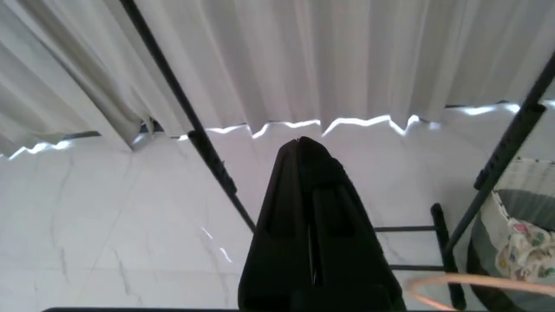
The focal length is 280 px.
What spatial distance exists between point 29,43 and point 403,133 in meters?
1.89

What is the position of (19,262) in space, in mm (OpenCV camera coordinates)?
(-1338, 535, 1438)

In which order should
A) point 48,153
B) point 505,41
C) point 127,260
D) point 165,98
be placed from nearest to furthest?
point 505,41
point 127,260
point 165,98
point 48,153

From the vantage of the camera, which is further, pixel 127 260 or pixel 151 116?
pixel 151 116

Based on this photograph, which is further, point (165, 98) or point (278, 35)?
point (165, 98)

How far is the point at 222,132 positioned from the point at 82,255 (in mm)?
982

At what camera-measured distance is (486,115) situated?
1.47 m

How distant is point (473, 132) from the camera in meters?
1.42

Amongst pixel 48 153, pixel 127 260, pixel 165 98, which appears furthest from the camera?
pixel 48 153

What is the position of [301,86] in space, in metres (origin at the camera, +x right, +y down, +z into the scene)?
(0.127, -0.379, 1.467)

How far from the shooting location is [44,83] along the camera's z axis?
5.049 ft

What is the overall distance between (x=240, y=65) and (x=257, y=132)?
435mm

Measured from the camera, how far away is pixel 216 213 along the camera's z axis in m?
1.41

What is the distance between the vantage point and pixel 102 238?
144.4 cm

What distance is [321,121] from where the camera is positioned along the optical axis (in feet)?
5.13

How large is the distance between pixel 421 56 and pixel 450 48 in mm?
113

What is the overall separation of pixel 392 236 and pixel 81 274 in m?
1.46

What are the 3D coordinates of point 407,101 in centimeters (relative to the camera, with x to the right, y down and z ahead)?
(64.8, -28.5, 139.5)

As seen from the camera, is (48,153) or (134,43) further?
(48,153)

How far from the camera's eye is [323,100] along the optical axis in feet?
4.84

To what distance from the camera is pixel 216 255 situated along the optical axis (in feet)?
4.18

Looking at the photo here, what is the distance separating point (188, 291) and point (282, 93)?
1059 millimetres

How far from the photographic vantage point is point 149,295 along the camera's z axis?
121.3 cm
